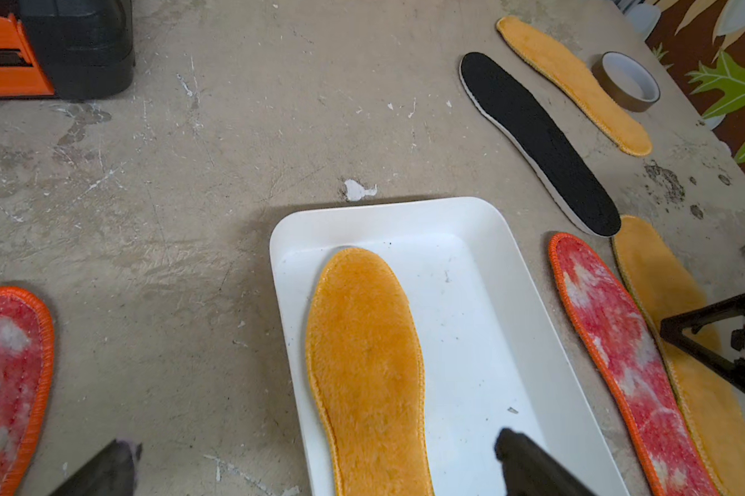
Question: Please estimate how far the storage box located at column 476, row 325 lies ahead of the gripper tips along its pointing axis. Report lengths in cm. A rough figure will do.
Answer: Looks like 17 cm.

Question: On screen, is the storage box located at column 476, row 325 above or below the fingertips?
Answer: In the photo, the storage box located at column 476, row 325 is above the fingertips.

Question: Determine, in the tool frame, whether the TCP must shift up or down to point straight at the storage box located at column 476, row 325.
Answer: It's down.

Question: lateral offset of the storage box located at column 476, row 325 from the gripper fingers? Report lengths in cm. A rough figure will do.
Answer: It's 12 cm right.

